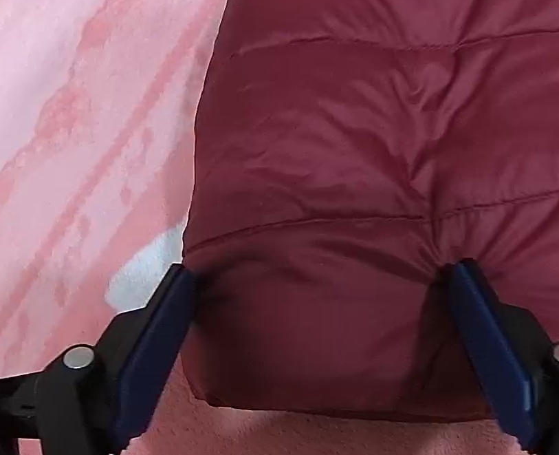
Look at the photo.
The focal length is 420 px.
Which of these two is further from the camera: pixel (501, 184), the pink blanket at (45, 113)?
Of pixel (501, 184) and the pink blanket at (45, 113), the one farther from the camera is the pink blanket at (45, 113).
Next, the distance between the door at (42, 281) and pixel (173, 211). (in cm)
I'd need a view that shows the door, and this one doesn't.
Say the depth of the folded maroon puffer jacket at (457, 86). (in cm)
Looking through the camera, the folded maroon puffer jacket at (457, 86) is about 11.6cm away.
